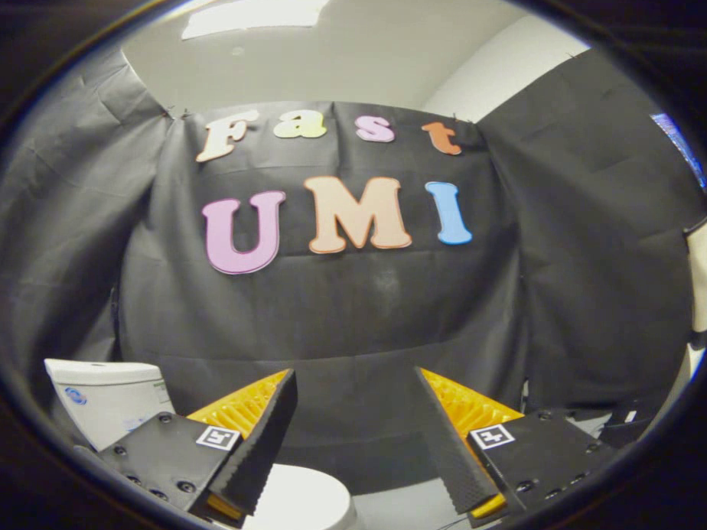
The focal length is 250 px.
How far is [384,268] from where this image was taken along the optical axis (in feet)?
2.603

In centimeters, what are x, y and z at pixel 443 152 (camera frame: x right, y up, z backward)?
(40.9, 60.2, -99.9)

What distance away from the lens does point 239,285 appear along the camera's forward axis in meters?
0.717

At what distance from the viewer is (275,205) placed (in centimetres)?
78.3

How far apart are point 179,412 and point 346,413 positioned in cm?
56.0

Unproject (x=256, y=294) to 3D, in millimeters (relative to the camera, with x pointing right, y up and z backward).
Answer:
(-294, -101, -717)

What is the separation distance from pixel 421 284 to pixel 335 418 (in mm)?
565

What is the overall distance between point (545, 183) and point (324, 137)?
1.011 metres

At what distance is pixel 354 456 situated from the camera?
0.577 m

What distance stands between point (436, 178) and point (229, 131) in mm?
920

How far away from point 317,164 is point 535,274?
1.036 metres

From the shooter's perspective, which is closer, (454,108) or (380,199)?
(380,199)

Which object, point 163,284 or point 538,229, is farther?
point 538,229

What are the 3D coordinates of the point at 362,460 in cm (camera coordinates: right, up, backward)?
(2.3, -72.7, -57.4)

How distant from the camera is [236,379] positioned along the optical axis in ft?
2.030

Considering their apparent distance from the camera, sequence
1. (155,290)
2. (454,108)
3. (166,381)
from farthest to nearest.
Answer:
1. (454,108)
2. (155,290)
3. (166,381)

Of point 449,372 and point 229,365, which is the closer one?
point 229,365

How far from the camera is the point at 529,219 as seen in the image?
93.4cm

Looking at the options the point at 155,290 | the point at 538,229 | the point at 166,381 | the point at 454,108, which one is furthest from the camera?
the point at 454,108

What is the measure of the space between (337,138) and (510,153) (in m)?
0.891

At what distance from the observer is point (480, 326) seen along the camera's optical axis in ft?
2.662

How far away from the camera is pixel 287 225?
0.775 meters

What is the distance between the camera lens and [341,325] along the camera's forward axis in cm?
73.3
